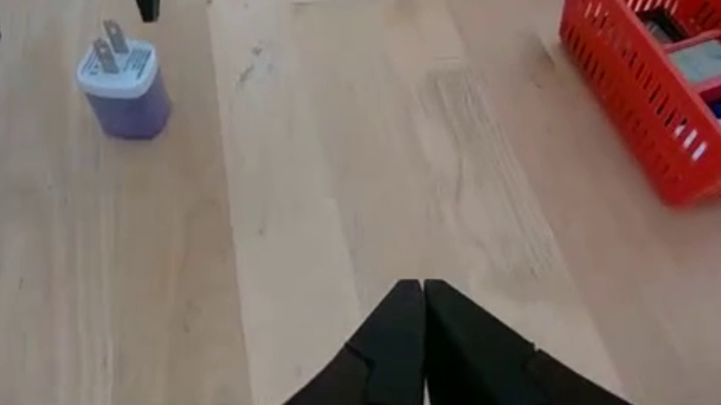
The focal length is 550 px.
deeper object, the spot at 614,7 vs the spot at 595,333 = spot at 614,7
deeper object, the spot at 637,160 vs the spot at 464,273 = spot at 637,160
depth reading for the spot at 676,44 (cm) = 28.1
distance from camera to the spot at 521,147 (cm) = 27.8
